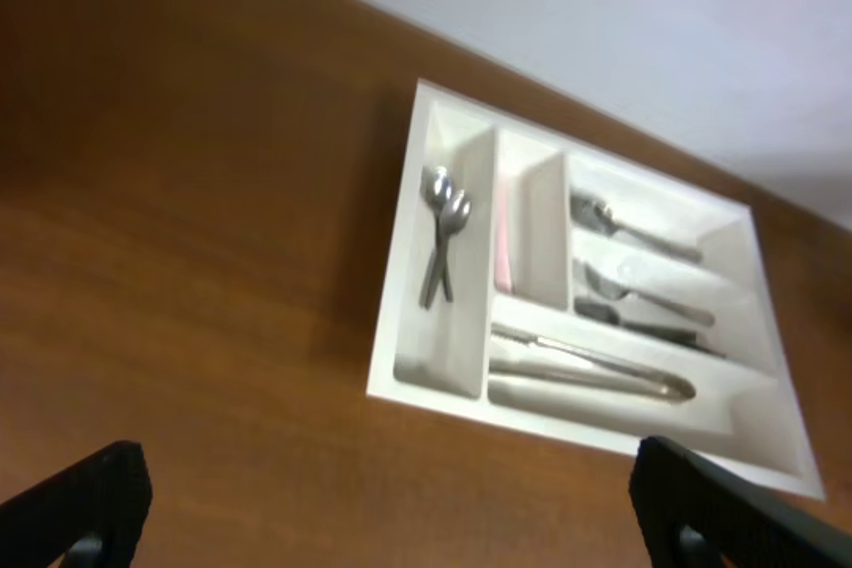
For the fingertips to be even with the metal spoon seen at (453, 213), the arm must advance 16.4 inches.
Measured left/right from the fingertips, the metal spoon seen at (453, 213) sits 2.3 inches to the right.
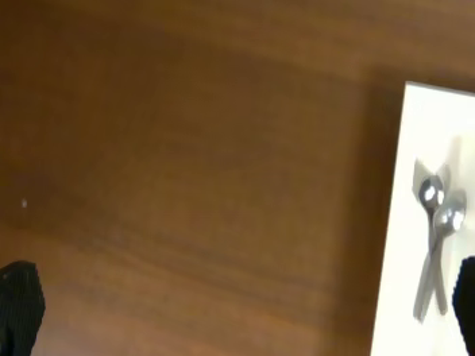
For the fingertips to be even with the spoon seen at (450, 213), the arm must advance 11.8 inches.
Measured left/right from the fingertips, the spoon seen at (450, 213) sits 8.1 inches to the right.
